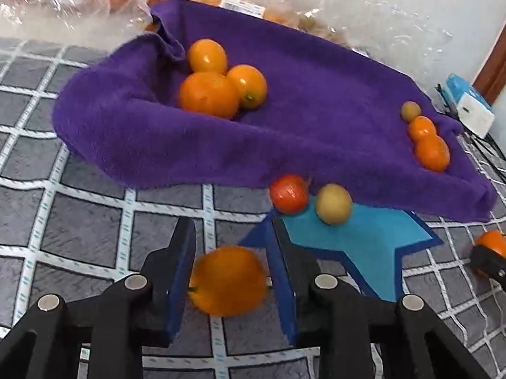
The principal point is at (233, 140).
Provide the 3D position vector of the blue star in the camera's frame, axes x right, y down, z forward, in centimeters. (8.1, 6.2, 16.4)
